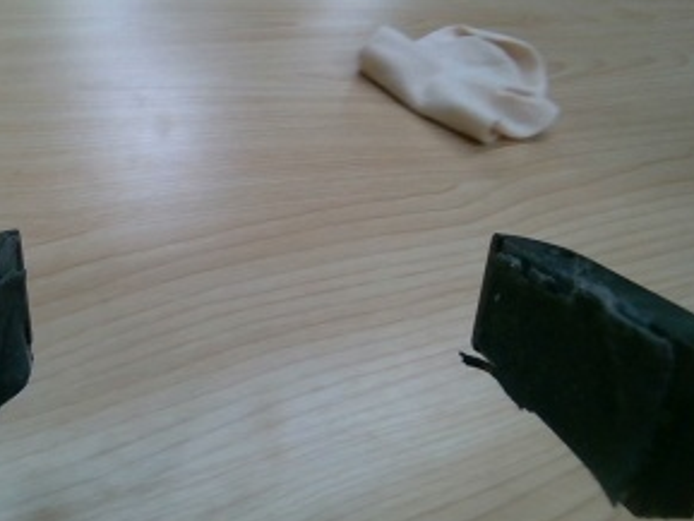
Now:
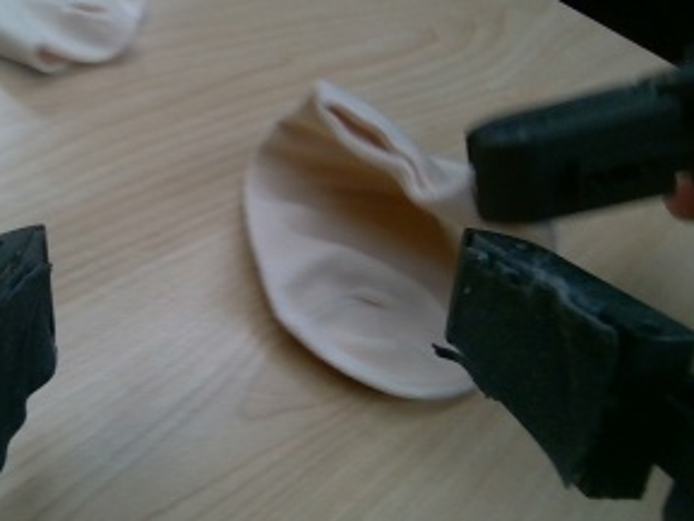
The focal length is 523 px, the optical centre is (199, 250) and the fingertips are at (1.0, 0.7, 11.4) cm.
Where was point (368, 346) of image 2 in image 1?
out of view
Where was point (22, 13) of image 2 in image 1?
[466, 91]
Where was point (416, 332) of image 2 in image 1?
out of view
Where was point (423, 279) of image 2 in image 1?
out of view
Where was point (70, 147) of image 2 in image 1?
[520, 207]
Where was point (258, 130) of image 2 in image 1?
[679, 217]
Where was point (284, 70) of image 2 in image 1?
[686, 163]
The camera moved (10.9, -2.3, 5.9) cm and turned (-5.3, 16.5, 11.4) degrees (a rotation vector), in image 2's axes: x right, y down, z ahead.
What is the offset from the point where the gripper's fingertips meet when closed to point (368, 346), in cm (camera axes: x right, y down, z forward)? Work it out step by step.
In image 1: out of view, so can't triangulate
Estimated depth ≈ 15.9 cm
Right of the camera = (x − centre x) × depth ÷ focal length = (368 − 199) × 15.9 ÷ 523 = 5.1 cm
Down from the camera = (y − centre y) × depth ÷ focal length = (346 − 250) × 15.9 ÷ 523 = 2.9 cm
From the fingertips = (right, down, depth) − fingertips = (5.1, 2.9, 15.9) − (1.0, 0.7, 11.4) = (4.1, 2.2, 4.5) cm
Between the fingers? no
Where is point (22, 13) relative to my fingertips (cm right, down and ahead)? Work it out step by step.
In image 1: (466, 91)
Lens distortion: small
Without the rotation = (466, 91) rotated by (5.3, -16.5, -11.4) degrees = (265, 20)
Shift in x = 265 − 22 = 243 px
Pixels from centre = 265 − 199 = 66 px
Depth = (focal length × move right − pixels from centre × move ahead) ÷ shift = (523 × 10.9 − 66 × 5.9) ÷ 243 = (5700.7 − 389.4) ÷ 243 = 5311.3 ÷ 243 = 21.9 cm
Right of the camera = (x − centre x) × depth ÷ focal length = (22 − 199) × 21.9 ÷ 523 = -7.4 cm
Down from the camera = (y − centre y) × depth ÷ focal length = (13 − 250) × 21.9 ÷ 523 = -9.9 cm
From the fingertips = (right, down, depth) − fingertips = (-7.4, -9.9, 21.9) − (1.0, 0.7, 11.4) = (-8.4, -10.6, 10.5) cm
Between the fingers? no
